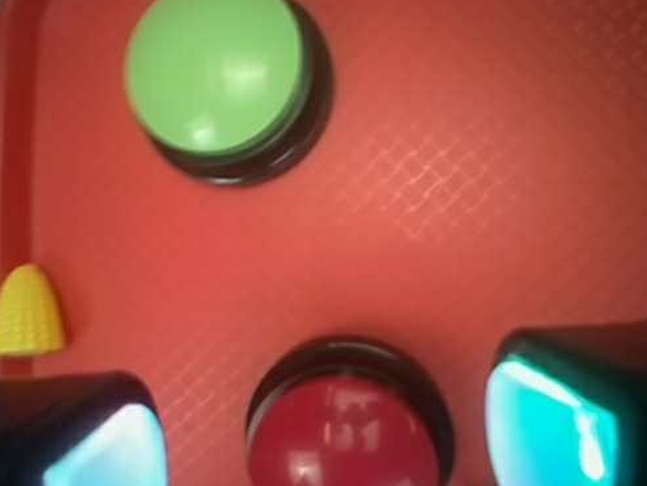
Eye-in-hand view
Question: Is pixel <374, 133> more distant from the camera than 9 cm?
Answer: Yes

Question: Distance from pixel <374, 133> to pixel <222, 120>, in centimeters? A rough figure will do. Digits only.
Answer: 6

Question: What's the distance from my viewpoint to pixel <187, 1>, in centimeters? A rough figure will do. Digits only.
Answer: 16

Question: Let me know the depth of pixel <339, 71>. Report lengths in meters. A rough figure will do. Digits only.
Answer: 0.19

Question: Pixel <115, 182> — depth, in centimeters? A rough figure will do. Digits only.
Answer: 20

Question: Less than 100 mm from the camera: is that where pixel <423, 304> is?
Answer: No

